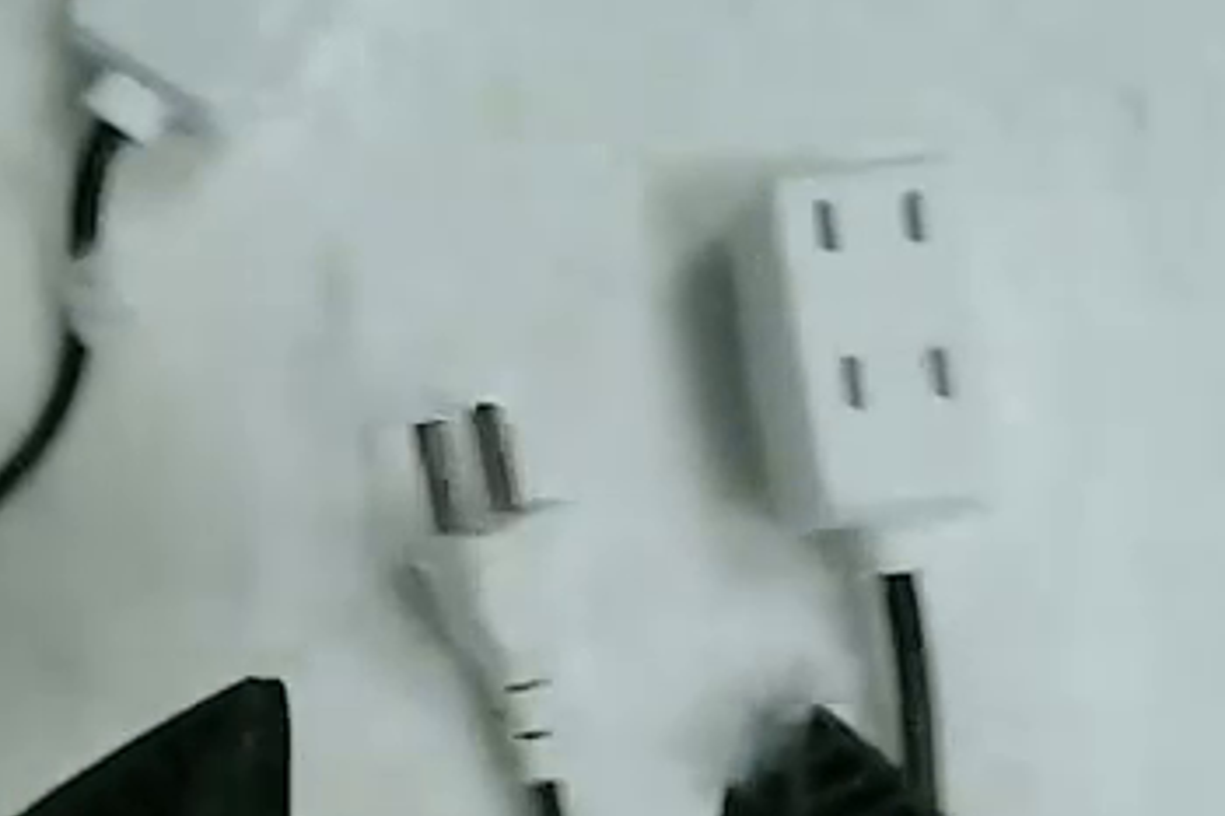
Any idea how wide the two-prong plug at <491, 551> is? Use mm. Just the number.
19
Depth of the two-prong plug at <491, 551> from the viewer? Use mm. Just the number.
233
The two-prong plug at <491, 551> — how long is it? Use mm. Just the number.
46
